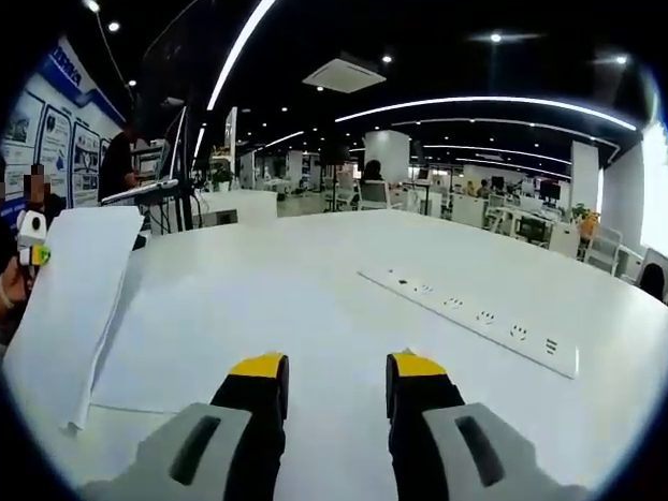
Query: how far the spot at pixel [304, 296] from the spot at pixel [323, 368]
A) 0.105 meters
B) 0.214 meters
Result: A)
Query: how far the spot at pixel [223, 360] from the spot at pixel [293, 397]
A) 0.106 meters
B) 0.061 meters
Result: B)
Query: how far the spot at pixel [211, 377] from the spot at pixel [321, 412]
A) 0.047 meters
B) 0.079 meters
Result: B)
